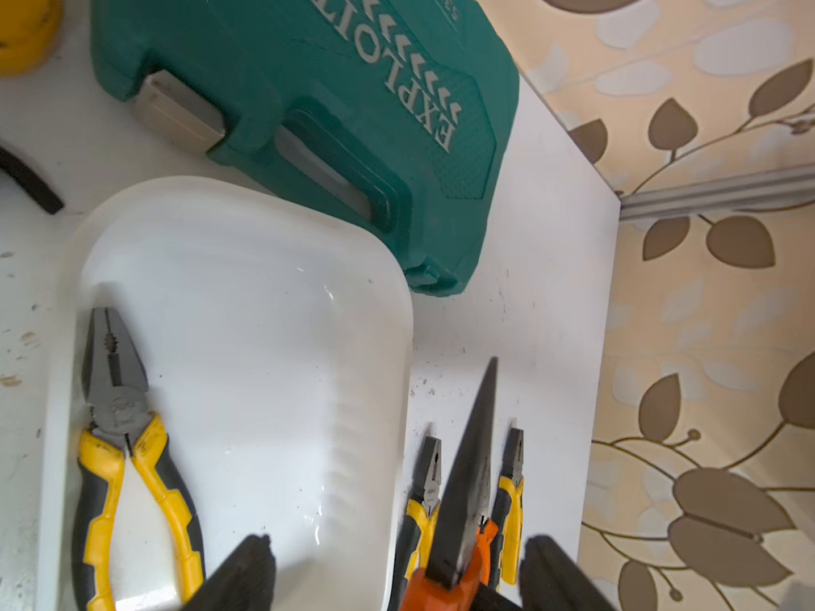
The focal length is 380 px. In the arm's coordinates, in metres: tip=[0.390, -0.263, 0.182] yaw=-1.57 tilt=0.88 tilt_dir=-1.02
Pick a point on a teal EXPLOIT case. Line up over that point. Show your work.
Teal EXPLOIT case: at (327, 118)
Spot straight below the gripper: (189, 424)
Offset right in the image ≈ 0.058 m
Offset up in the image ≈ 0.156 m
Image right, in the arm's axes = (cos(yaw), sin(yaw)) = (cos(-1.57), sin(-1.57)) = (0.001, -1.000)
Image up, in the arm's axes = (-sin(yaw), cos(yaw)) = (1.000, 0.001)
Move = offset right × image right + offset up × image up = 0.058 × (0.001, -1.000) + 0.156 × (1.000, 0.001) = (0.156, -0.058) m
Target = tip + move = (0.390, -0.263) + (0.156, -0.058) = (0.546, -0.321) m
Distance to move = √(0.156² + (-0.058)²) = 0.166 m
Lined up already (within 0.02 m)? 0.166 ≥ 0.02, so no
